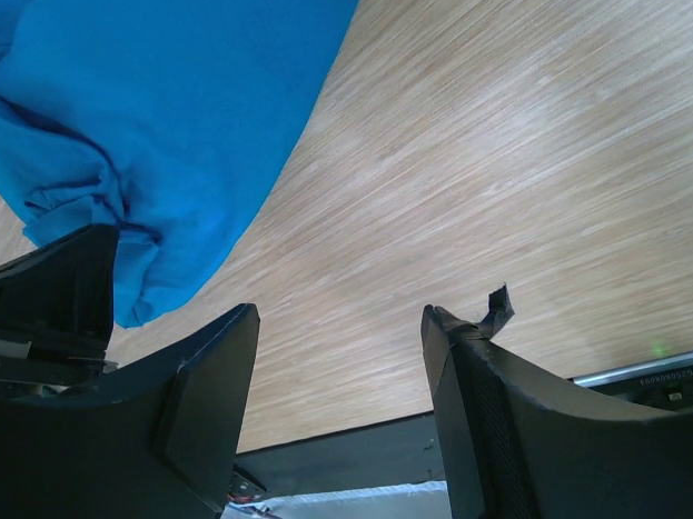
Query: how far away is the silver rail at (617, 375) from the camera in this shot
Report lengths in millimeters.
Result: 306 mm.
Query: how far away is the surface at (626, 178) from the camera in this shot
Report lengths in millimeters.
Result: 216 mm.
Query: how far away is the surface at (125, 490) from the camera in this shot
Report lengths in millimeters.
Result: 66 mm.
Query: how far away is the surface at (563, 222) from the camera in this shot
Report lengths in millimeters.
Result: 241 mm.
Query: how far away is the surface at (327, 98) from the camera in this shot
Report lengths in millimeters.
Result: 227 mm.
